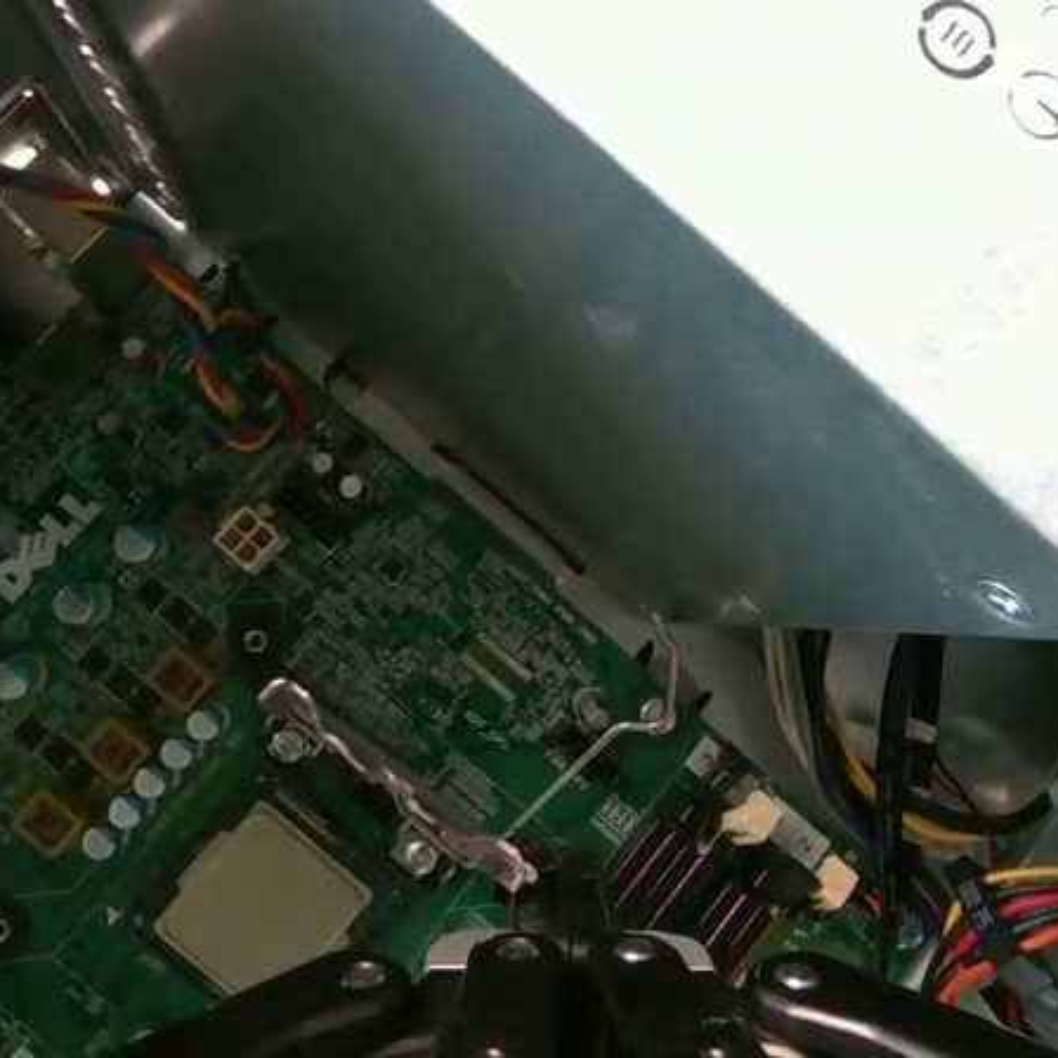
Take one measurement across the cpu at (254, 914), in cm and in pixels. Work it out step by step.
Physical size ≈ 3.4 cm
Edge pixels: (200, 972), (321, 846)
Size in pixels = √((321 − 200)² + (972 − 846)²) = 175 px
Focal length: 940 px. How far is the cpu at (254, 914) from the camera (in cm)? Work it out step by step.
Depth = focal length × physical size ÷ size in pixels = 940 × 3.4 ÷ 175 = 18.3 cm
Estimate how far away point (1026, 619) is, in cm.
8.1
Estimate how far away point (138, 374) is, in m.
0.202
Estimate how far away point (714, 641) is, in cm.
22.0
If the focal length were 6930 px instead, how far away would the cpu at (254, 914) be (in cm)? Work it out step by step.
Depth = focal length × physical size ÷ size in pixels = 6930 × 3.4 ÷ 175 = 134.6 cm
